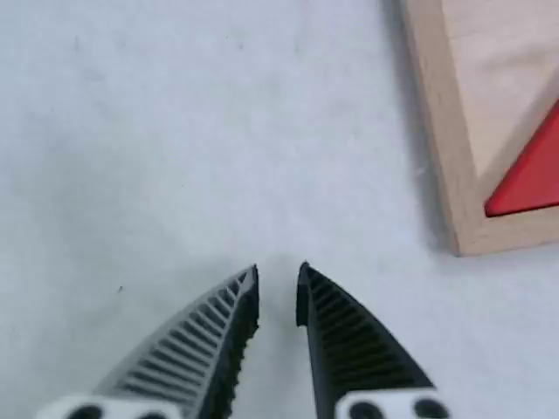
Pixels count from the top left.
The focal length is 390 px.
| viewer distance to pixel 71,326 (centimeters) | 16.7 |
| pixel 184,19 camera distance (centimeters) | 16.3 |
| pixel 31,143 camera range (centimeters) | 17.5 |
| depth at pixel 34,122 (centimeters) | 17.4 |
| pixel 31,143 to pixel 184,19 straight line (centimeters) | 8.7 |
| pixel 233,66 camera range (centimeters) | 16.0 |
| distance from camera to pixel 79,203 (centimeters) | 17.0 |
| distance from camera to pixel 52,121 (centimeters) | 17.2 |
